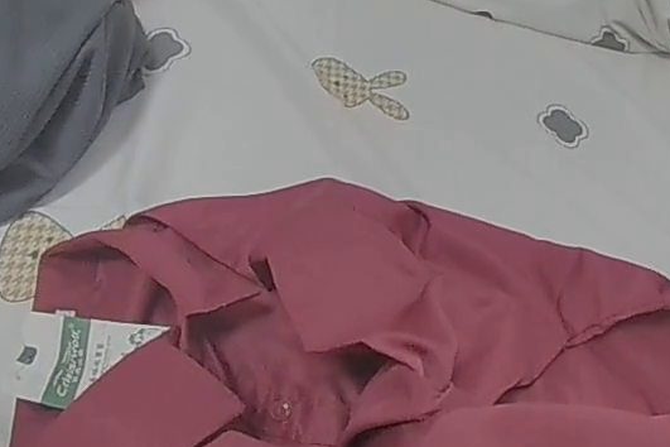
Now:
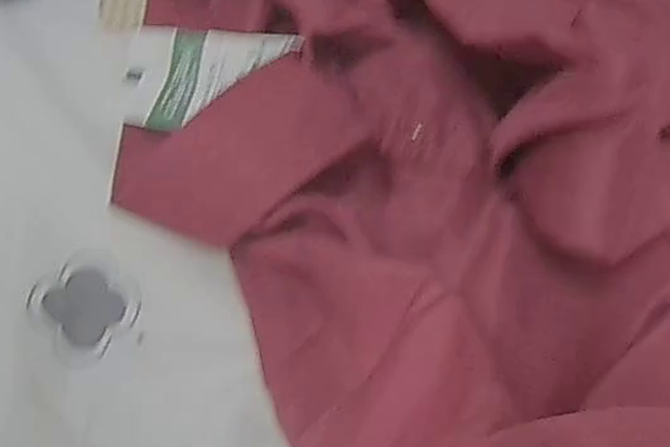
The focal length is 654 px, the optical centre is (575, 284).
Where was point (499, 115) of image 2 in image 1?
[356, 392]
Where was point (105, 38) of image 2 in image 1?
[1, 309]
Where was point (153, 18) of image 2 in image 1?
[43, 294]
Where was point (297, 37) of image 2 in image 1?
[172, 320]
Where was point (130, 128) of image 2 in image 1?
[24, 405]
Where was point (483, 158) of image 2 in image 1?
[341, 434]
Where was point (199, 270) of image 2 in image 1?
out of view
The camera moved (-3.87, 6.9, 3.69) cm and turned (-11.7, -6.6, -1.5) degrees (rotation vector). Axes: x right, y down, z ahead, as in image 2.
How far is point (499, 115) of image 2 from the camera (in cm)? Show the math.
In image 1: (356, 392)
Lens distortion: too large to triangulate
Estimated depth ≈ 32.7 cm
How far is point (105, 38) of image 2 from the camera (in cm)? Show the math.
In image 1: (1, 309)
Lens distortion: too large to triangulate
Estimated depth ≈ 27.8 cm
